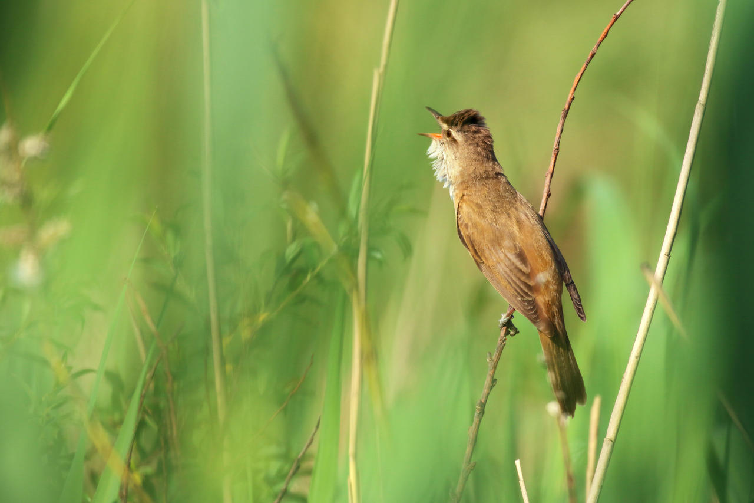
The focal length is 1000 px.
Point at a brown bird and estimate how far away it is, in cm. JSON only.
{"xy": [508, 242], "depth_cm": 64.5}
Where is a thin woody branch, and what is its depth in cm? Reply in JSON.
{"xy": [483, 404], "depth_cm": 48.1}
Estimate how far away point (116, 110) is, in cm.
48.7
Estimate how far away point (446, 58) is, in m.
0.477
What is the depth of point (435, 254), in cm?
67.2
